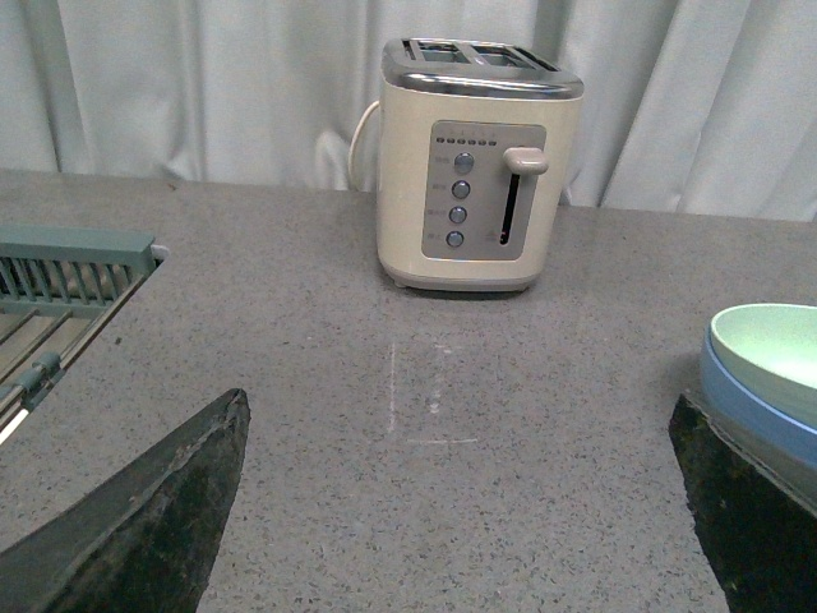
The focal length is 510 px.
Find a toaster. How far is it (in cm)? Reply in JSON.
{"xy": [480, 115], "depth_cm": 37.4}
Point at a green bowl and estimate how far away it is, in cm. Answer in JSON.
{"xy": [764, 344], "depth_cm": 37.6}
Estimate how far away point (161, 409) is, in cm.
33.6
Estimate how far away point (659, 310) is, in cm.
47.7
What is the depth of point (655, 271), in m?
0.55
